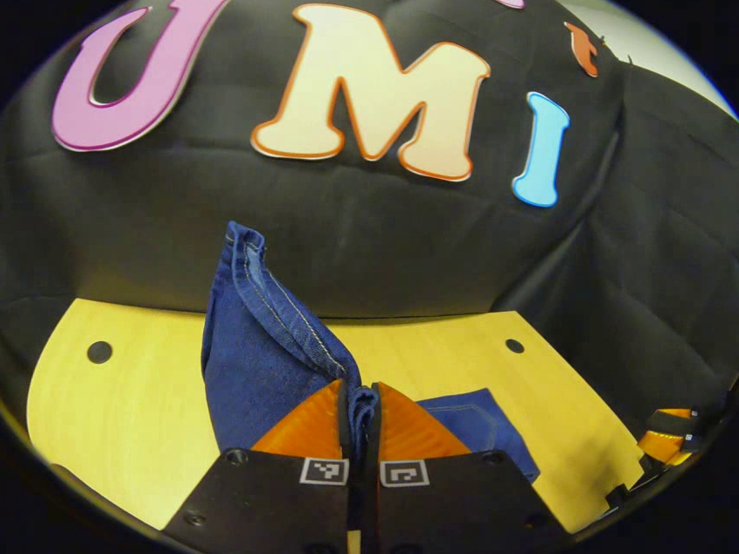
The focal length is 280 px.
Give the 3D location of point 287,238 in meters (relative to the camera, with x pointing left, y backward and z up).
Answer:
(0.118, -0.387, 0.063)

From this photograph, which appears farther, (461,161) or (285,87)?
(461,161)

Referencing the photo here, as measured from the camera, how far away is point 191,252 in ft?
1.150

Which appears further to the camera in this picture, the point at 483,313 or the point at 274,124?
the point at 483,313

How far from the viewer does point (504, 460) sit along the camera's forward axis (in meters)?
0.060

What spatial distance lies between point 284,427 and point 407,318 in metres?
0.532

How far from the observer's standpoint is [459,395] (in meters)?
0.421

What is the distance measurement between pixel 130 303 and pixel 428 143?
0.616 meters

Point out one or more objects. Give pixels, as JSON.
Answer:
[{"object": "jeans", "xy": [262, 344]}]

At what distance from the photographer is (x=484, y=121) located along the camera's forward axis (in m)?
0.356

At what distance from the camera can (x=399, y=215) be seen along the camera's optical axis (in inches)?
16.52

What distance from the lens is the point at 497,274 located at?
1.963 ft

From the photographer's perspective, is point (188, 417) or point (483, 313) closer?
point (188, 417)

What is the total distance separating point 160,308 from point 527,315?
0.957 m

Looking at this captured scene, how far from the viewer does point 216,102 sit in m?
0.230

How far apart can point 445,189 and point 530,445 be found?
506mm

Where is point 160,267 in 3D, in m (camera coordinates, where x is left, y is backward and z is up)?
(0.330, -0.349, 0.016)

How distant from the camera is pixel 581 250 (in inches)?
25.93
